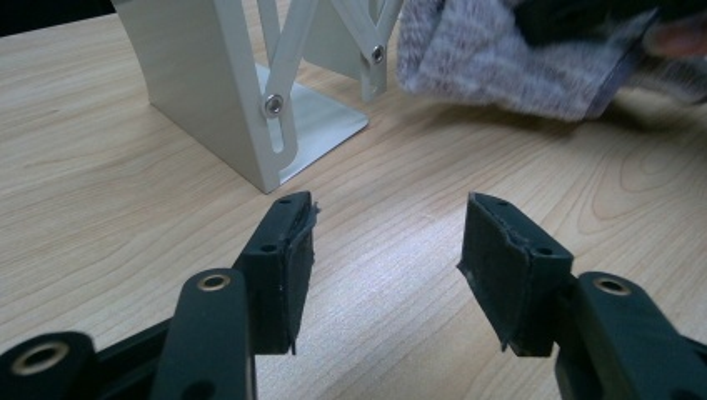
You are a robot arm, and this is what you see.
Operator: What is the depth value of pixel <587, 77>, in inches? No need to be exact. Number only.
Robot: 8
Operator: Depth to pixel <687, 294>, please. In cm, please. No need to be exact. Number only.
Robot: 15
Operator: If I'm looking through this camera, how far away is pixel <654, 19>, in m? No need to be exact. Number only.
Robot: 0.17
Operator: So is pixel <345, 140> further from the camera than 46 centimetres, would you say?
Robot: no
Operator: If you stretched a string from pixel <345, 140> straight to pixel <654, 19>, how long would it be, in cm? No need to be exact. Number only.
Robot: 16
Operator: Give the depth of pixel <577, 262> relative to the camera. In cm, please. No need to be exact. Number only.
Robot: 16
